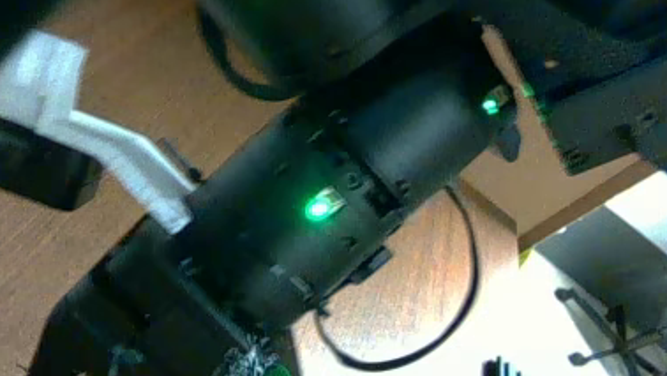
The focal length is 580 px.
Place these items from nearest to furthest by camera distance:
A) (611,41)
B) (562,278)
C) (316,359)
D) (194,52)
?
(611,41) → (316,359) → (194,52) → (562,278)

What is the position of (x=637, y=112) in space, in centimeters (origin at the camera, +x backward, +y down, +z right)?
(-15.5, -1.9, 7.7)

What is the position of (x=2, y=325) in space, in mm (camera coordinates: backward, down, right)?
(-405, 104, -250)

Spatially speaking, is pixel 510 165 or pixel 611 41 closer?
pixel 611 41

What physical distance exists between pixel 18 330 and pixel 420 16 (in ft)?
1.303

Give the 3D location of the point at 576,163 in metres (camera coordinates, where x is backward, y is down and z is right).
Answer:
(-0.168, -0.007, 0.067)

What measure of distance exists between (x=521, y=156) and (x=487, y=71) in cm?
84.3

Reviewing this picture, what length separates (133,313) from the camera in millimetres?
153

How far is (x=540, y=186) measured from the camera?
993 millimetres

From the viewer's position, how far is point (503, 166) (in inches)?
39.12

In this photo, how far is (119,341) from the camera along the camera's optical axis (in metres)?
0.152

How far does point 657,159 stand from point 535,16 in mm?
67

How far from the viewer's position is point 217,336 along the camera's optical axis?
0.507ft

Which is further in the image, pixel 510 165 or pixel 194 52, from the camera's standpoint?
pixel 510 165

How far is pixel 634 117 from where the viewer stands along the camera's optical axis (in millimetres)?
157

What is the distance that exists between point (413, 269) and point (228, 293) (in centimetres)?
61.6

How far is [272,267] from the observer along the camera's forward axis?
0.171 metres

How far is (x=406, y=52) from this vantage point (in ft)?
0.559

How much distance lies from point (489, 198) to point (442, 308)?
0.333 metres

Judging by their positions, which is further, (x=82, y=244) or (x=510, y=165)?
(x=510, y=165)

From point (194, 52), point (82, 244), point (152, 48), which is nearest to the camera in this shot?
point (82, 244)

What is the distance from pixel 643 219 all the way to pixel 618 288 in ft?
1.265

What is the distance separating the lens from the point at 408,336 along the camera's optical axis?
0.680m
